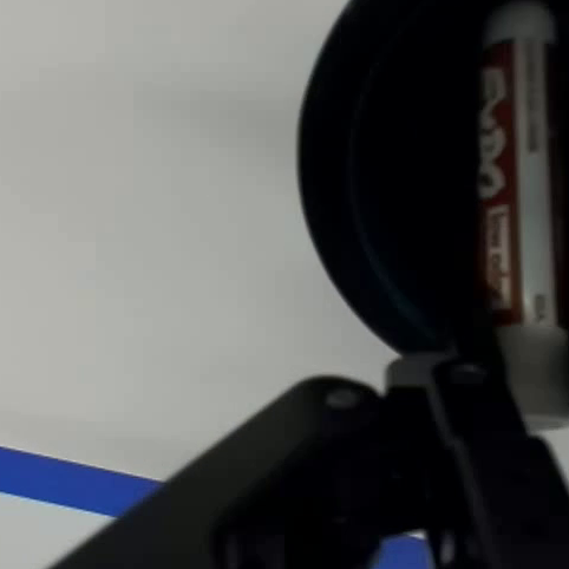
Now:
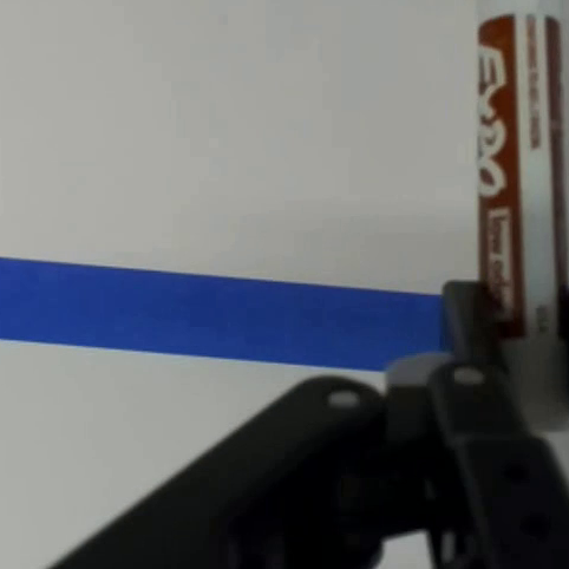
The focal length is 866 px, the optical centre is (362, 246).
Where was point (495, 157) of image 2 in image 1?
moved
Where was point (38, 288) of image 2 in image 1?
hidden
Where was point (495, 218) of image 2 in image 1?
moved
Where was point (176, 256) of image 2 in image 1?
hidden
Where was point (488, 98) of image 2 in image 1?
moved
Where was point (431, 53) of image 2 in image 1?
hidden
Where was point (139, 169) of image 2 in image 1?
hidden
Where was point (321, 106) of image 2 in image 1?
hidden
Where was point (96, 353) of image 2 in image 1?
hidden
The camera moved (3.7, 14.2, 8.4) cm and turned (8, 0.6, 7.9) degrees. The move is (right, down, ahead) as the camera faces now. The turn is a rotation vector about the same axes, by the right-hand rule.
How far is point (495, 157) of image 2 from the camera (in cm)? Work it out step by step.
In image 1: it moved, so can't triangulate
Depth by eye ≈ 17.2 cm
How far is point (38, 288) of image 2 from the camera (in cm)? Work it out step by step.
In image 1: hidden, so can't triangulate
Depth by eye ≈ 22.9 cm
